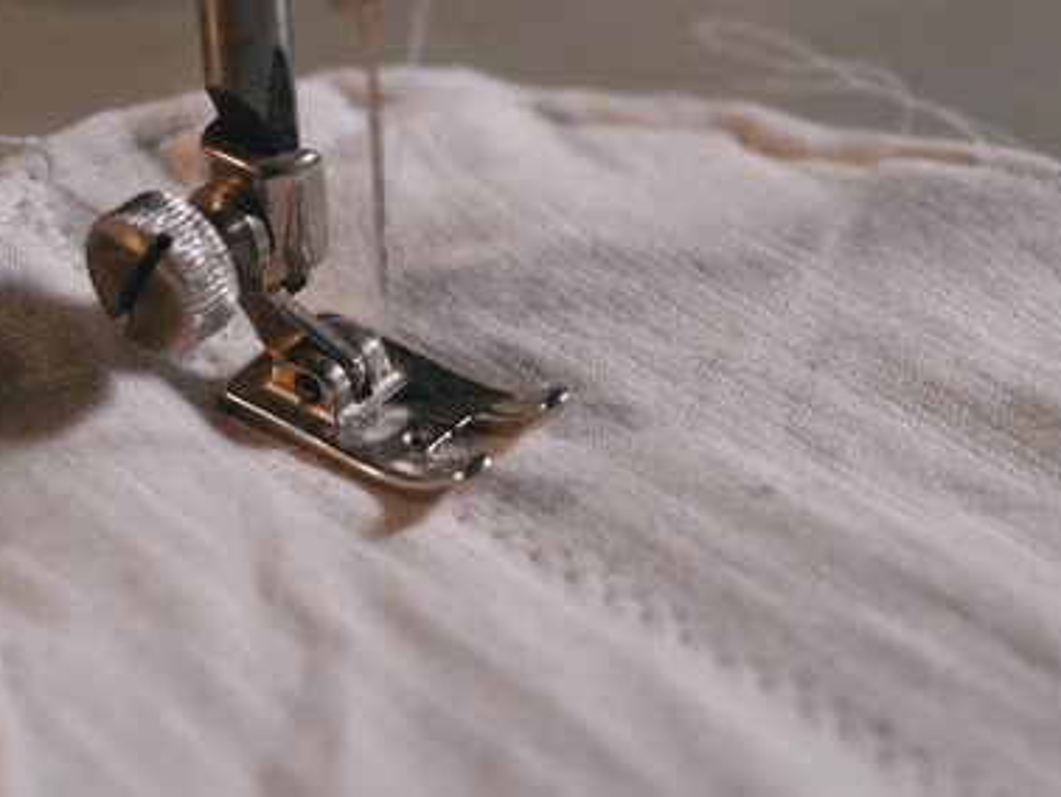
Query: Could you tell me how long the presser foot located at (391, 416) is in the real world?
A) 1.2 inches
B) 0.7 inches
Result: A
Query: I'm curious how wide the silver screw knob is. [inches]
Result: 0.5 inches
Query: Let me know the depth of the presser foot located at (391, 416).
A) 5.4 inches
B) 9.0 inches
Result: B
